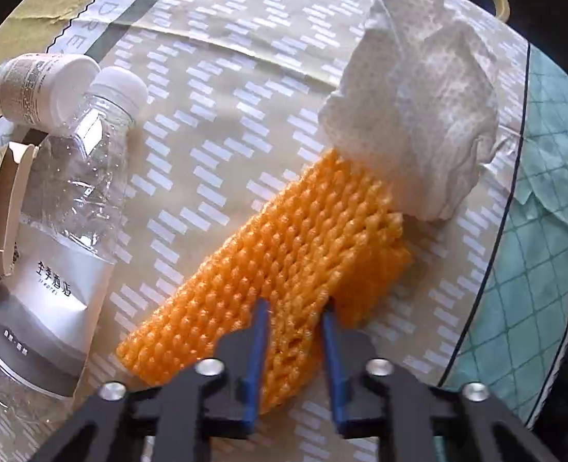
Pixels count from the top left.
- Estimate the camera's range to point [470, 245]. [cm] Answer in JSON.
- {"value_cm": 14.6}
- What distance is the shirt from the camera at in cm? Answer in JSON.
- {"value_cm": null}
